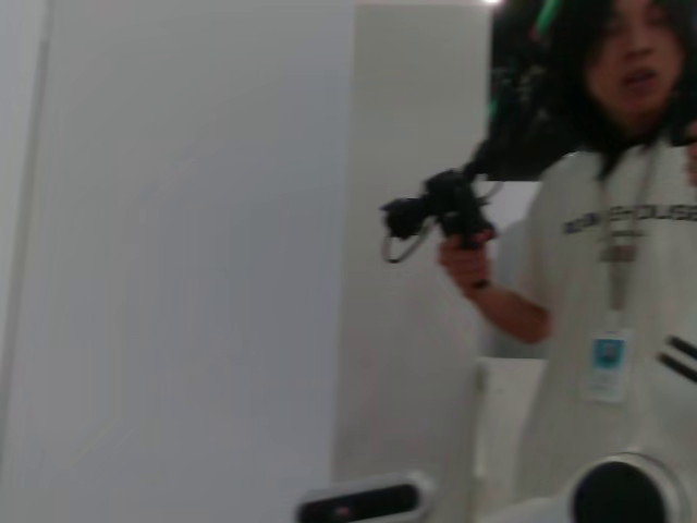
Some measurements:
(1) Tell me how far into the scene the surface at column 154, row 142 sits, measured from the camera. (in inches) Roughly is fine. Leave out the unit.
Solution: 34
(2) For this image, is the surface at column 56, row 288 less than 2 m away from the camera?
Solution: Yes.
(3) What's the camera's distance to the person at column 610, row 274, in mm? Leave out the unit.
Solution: 1082
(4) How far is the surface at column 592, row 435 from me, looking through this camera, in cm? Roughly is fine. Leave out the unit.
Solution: 106
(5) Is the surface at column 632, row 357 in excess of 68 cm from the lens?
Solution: Yes.
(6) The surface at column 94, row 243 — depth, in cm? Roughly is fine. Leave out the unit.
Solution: 84
